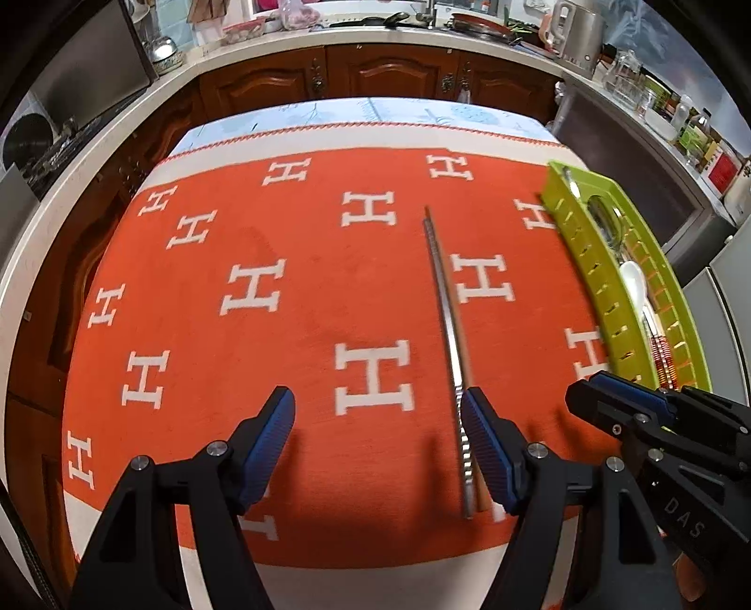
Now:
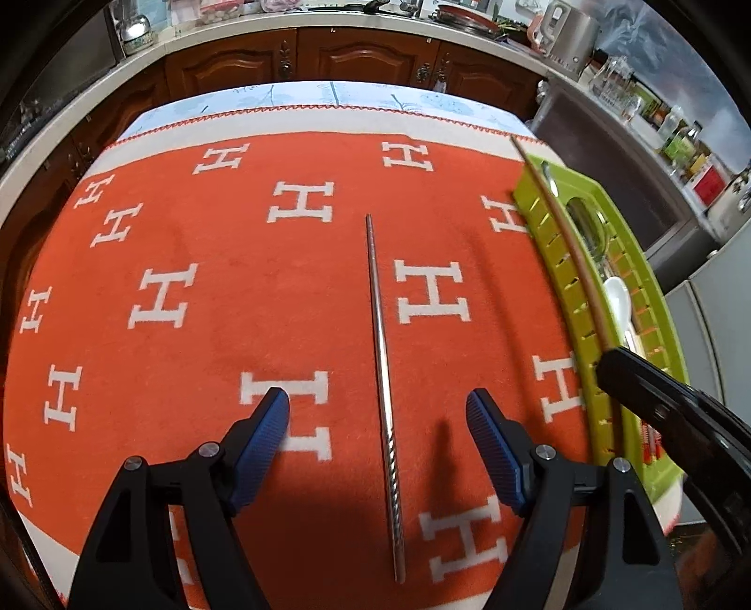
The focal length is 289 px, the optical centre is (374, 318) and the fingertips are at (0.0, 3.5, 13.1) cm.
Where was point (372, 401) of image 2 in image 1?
[444, 363]
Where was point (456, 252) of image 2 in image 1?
[499, 246]
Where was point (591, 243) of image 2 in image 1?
[609, 234]
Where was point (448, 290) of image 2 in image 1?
[495, 277]
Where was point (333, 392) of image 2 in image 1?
[413, 356]
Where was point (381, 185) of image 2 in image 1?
[432, 193]
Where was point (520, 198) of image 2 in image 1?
[547, 199]
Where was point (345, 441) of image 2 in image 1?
[424, 395]
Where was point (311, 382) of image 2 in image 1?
[394, 349]
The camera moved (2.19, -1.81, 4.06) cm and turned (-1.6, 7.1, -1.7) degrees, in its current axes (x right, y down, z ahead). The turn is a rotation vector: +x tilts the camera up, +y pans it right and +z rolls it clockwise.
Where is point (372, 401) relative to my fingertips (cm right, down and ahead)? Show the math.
Same point in image 1: (444, 363)
Lens distortion: small
Corrected for the turn = (444, 363) rotated by (1.6, -7.1, 1.7) degrees = (406, 355)
Shift in y = 355 - 401 = -46 px
Pixels from centre = 355 - 318 = 37 px
Depth = (focal length * move down - pixels from centre * move ahead) / shift = (289 * (-1.81) - 37 * 4.06) / (-46) = (-523.09 - 150.22) / (-46) = -673.31 / (-46) = 14.6 cm
Right of the camera = (x - centre x) * depth / focal length = (372 - 374) * 14.6 / 289 = -0.1 cm
Down from the camera = (y - centre y) * depth / focal length = (401 - 318) * 14.6 / 289 = 4.2 cm
From the fingertips = (right, down, depth) - fingertips = (-0.1, 4.2, 14.6) - (0.0, 3.5, 13.1) = (-0.1, 0.7, 1.5) cm
Would the fingertips close on that exact spot? maybe
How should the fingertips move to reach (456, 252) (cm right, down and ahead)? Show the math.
Same point in image 1: (499, 246)
Lens distortion: small
Corrected for the turn = (499, 246) rotated by (1.6, -7.1, 1.7) degrees = (461, 244)
Shift in y = 244 - 252 = -8 px, too small to triangulate
Depth by eye ≈ 19.6 cm
Right of the camera ≈ 5.9 cm
Down from the camera ≈ -4.7 cm
From the fingertips = (right, down, depth) - fingertips = (5.9, -4.7, 19.6) - (0.0, 3.5, 13.1) = (5.9, -8.2, 6.5) cm
Would the fingertips close on that exact spot? no
